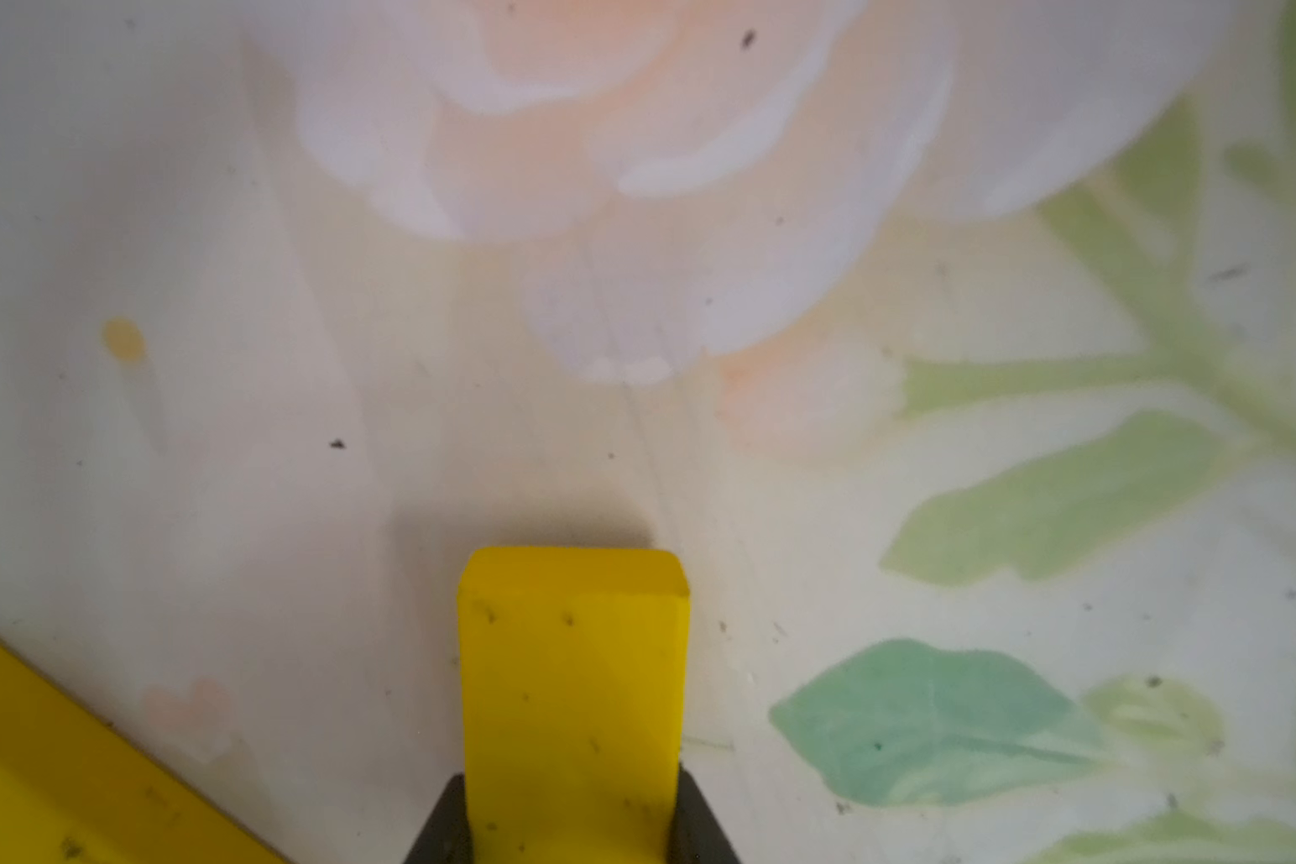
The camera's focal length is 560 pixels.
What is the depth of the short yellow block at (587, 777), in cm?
8.0
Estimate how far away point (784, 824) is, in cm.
10.2
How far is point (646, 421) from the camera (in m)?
0.084
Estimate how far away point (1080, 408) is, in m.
0.080
